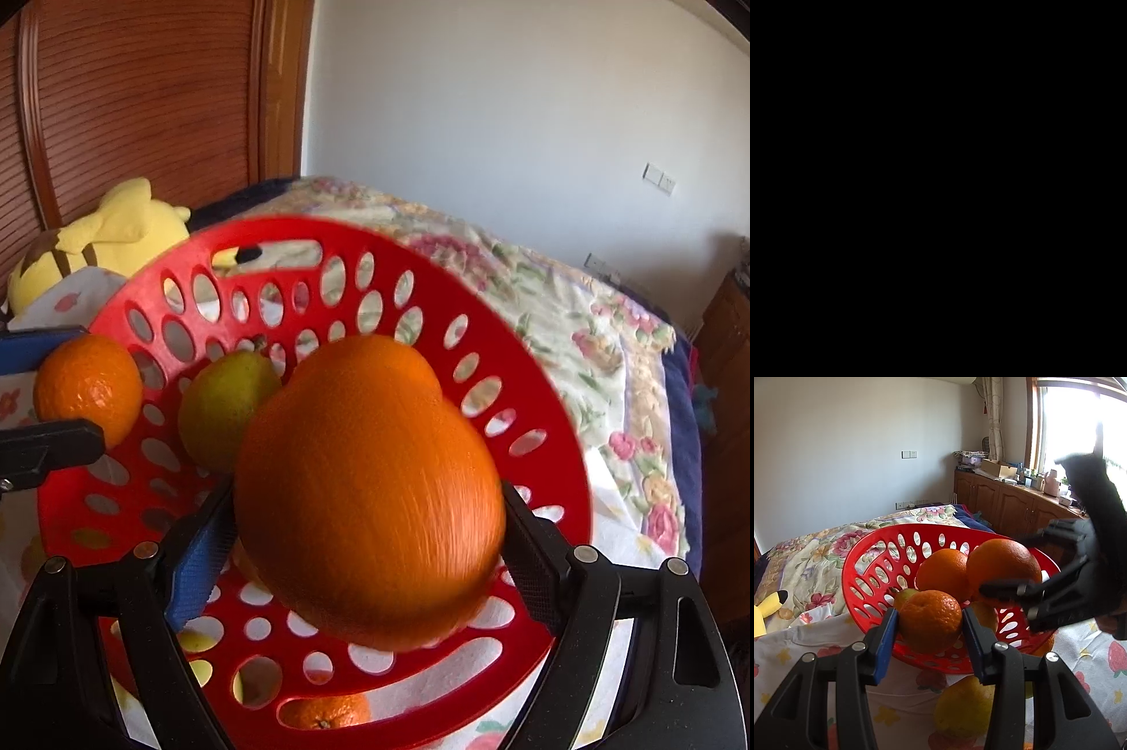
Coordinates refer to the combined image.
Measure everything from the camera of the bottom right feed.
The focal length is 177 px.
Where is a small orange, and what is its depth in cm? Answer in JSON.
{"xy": [930, 621], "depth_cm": 9.9}
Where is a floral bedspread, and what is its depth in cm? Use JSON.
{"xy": [818, 555], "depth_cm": 82.2}
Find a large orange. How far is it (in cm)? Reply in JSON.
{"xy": [1004, 564], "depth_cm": 15.9}
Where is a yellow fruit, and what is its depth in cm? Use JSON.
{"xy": [962, 707], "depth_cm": 10.4}
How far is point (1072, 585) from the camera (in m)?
0.10
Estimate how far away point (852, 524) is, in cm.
107.5
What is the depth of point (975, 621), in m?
0.10
